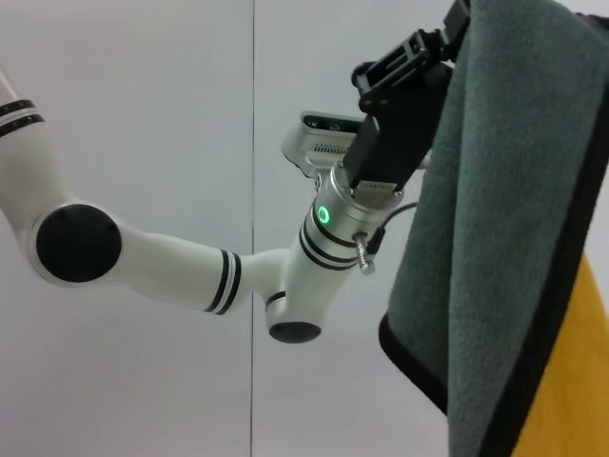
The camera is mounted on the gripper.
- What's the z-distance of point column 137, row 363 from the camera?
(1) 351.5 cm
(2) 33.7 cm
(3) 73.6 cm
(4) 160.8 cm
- (3) 73.6 cm
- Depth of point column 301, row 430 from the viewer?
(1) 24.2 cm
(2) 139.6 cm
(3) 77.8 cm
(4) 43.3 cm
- (3) 77.8 cm
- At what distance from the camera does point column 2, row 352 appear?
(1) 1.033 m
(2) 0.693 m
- (2) 0.693 m
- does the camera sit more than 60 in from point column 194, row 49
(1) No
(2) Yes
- (1) No
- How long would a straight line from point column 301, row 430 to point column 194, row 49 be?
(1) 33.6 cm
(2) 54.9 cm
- (2) 54.9 cm
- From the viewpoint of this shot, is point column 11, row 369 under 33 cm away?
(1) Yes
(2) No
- (2) No
